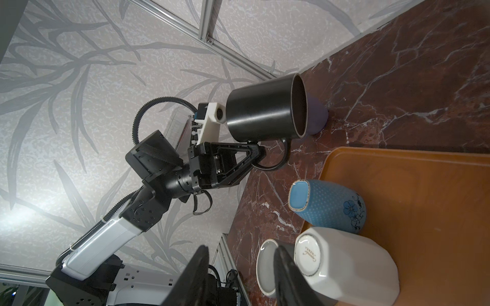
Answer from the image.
After mirroring the image top-to-bottom, on which side of the gripper, right or left, would the blue dotted mug located at (324, 202) sit? Answer in JSON.
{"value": "right"}

Which half of the picture would contain the blue dotted mug located at (324, 202), left or right, after a flip that keeps the top and bottom edges where they are? Answer in JSON.
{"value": "left"}

